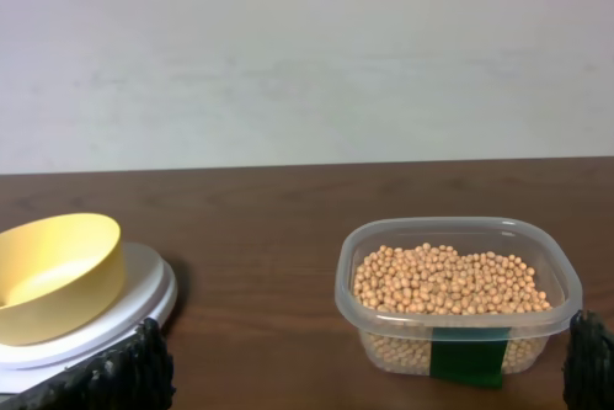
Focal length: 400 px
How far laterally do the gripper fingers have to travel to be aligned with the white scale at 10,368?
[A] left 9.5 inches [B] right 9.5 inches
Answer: A
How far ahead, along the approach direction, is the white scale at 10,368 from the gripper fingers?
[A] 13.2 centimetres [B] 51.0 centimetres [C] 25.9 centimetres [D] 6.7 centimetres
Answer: A
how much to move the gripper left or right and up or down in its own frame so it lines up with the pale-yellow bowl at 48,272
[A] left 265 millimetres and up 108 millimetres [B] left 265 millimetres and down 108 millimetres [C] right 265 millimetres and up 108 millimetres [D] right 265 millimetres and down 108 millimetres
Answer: B
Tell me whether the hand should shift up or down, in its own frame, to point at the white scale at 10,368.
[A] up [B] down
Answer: B
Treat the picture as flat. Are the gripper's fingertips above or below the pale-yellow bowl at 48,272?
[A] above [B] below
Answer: B
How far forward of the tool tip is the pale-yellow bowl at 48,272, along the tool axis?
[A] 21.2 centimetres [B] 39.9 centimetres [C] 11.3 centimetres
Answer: A
